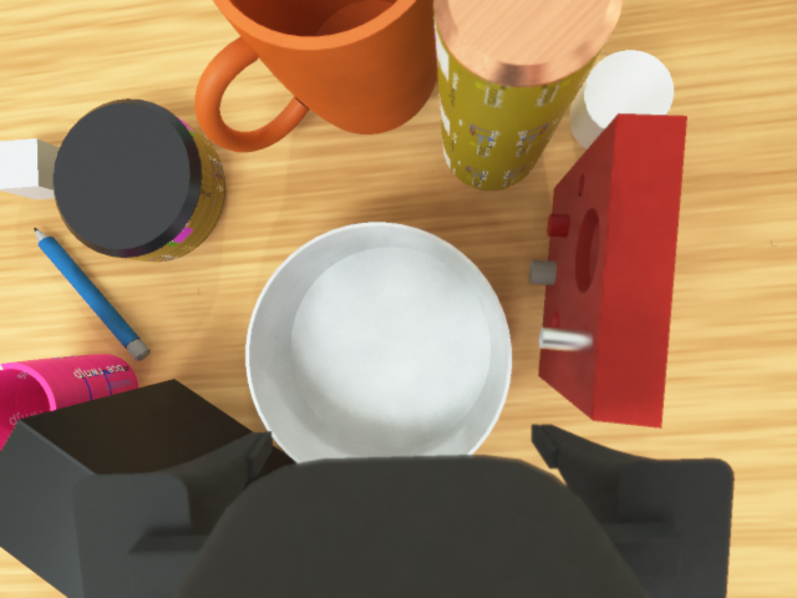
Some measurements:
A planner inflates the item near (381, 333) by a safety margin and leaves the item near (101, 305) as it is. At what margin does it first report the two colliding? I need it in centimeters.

8.2 cm

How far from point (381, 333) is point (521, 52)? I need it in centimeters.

16.7 cm

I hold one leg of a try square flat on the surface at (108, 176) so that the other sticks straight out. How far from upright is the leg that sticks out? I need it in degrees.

0°

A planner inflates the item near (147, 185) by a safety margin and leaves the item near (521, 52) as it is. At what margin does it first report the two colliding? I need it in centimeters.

12.6 cm

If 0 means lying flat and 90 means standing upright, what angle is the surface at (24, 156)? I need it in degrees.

0°

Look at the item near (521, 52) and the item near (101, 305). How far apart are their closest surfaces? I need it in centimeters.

20.2 cm

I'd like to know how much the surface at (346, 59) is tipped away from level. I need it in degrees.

90°

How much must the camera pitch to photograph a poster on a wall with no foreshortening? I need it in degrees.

84°

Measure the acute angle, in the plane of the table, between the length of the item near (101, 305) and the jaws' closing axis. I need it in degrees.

49°

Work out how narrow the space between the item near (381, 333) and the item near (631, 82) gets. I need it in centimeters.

9.1 cm

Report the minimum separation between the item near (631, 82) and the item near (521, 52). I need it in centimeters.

1.6 cm

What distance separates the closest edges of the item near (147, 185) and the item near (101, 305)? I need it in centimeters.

2.4 cm

